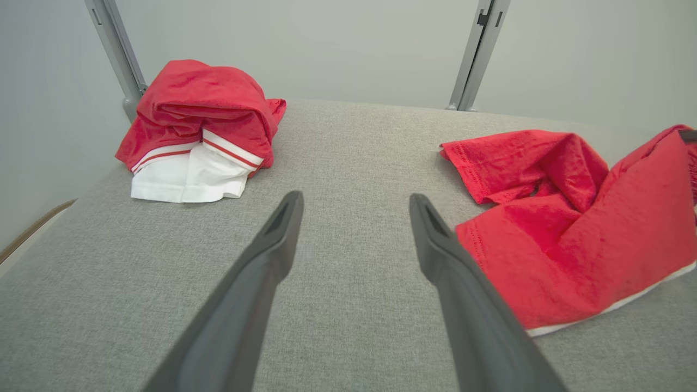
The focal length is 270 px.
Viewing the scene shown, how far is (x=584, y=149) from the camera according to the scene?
0.253 m

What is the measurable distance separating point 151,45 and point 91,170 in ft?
1.320

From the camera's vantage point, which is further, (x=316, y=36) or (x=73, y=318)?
(x=316, y=36)

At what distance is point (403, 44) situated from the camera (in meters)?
0.739

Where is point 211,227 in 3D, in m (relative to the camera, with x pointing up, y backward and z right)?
(-0.037, -0.248, -0.128)

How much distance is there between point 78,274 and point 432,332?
0.946 feet

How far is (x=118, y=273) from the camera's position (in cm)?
21.2

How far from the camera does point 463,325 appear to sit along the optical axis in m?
0.063

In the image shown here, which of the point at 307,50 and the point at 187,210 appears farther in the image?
the point at 307,50

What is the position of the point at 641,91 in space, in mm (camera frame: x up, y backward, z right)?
(296, -757, 897)

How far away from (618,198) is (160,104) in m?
0.408

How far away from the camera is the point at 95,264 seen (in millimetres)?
218

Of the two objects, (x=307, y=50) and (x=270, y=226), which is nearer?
(x=270, y=226)

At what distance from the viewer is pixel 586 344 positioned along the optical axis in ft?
0.629

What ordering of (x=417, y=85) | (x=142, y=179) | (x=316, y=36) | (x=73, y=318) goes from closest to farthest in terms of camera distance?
(x=73, y=318)
(x=142, y=179)
(x=316, y=36)
(x=417, y=85)

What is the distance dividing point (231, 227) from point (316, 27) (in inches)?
26.40

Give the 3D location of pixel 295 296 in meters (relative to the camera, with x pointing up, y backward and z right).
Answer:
(-0.085, -0.207, -0.040)

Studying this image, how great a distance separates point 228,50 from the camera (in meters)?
0.766

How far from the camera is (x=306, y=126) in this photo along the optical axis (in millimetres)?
393

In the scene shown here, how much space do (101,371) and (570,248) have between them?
0.362 m

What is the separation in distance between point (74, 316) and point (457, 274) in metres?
0.270

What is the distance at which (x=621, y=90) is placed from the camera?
76.2 centimetres

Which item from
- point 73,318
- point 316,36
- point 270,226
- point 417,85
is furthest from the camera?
point 417,85
